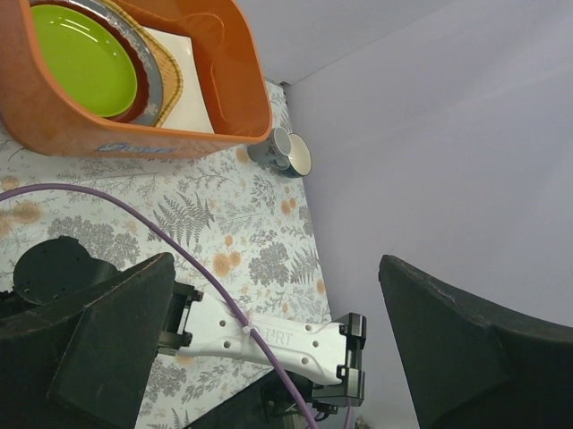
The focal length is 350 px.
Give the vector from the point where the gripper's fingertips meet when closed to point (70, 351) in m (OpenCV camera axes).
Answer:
(-0.045, 0.012, -0.072)

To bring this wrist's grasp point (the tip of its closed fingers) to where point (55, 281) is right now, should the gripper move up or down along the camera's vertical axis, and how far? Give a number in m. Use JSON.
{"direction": "down", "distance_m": 0.032}

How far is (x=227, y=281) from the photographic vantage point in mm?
682

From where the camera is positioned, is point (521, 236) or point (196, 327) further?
point (521, 236)

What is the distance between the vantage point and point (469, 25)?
0.790 meters

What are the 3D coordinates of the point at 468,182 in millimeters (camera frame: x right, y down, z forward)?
(433, -80, 798)

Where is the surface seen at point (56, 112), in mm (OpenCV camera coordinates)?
(-226, -107, 352)

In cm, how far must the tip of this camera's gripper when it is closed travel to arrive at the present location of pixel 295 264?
74.0

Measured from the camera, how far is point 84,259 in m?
0.286

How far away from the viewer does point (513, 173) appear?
0.745 metres

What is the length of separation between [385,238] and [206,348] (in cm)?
67.1

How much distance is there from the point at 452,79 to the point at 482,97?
0.081m

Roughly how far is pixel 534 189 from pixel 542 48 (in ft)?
0.951

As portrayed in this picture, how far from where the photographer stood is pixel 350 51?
948 millimetres

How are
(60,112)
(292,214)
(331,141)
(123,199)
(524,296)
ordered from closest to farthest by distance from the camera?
(60,112) → (123,199) → (524,296) → (292,214) → (331,141)

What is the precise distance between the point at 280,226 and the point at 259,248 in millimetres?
110

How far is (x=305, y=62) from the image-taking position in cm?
96.1

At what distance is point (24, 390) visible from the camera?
64 millimetres

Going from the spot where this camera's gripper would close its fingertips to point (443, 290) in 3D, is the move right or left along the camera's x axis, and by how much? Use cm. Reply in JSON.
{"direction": "right", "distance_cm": 4.9}

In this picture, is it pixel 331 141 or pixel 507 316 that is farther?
pixel 331 141

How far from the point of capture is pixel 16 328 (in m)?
0.070

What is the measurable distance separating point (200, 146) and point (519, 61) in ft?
2.295

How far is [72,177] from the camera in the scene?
0.487 m

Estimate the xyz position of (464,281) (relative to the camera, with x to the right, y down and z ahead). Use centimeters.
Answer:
(42.8, 14.7, 80.8)

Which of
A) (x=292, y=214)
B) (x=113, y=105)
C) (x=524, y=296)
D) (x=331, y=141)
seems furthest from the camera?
(x=331, y=141)

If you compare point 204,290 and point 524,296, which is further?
point 524,296

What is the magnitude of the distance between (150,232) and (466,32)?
81.0 cm
